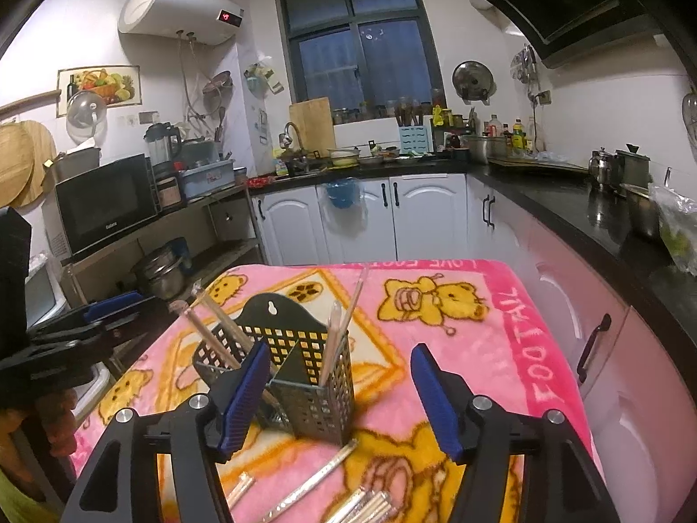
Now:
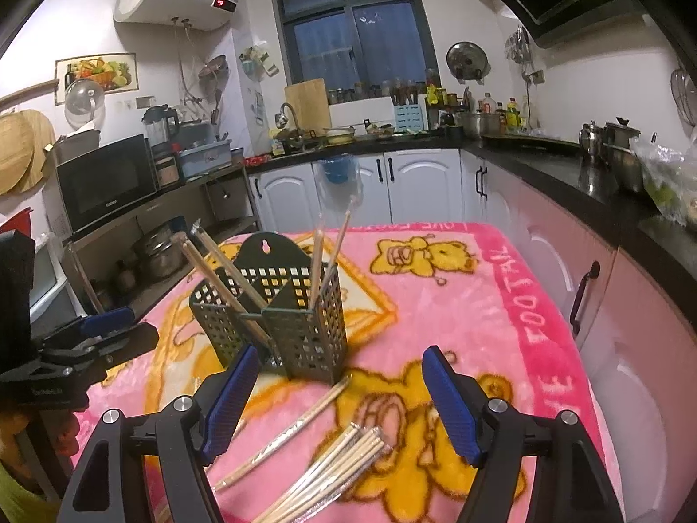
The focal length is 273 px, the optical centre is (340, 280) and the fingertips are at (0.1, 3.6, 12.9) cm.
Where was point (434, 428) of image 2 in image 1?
[439, 491]
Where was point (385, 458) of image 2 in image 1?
[392, 519]
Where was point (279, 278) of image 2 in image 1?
[287, 339]
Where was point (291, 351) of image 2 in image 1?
[297, 410]
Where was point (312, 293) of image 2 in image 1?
[322, 373]
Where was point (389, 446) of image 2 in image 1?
[396, 508]
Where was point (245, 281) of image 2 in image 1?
[250, 340]
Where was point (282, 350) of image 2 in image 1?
[287, 408]
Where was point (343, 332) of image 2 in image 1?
[351, 389]
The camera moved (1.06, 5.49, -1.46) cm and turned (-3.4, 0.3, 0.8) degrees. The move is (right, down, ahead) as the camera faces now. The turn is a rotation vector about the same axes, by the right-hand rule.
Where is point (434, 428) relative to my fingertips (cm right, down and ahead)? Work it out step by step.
Match in image 1: (439, 491)
Lens distortion: too large to triangulate
Depth by eye ≈ 22.8 cm
Right of the camera ≈ 9.3 cm
Down from the camera ≈ 14.6 cm
From the fingertips = (right, down, depth) − fingertips = (9.3, 14.6, 22.8) − (0.1, 3.6, 12.9) = (9.2, 11.0, 9.9) cm
Would closing now pinch that exact spot? no
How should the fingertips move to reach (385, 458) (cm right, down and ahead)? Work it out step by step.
Match in image 1: (392, 519)
Lens distortion: too large to triangulate
Depth by eye ≈ 21.2 cm
Right of the camera ≈ 4.2 cm
Down from the camera ≈ 16.6 cm
From the fingertips = (right, down, depth) − fingertips = (4.2, 16.6, 21.2) − (0.1, 3.6, 12.9) = (4.1, 13.0, 8.3) cm
Would closing now pinch that exact spot? no
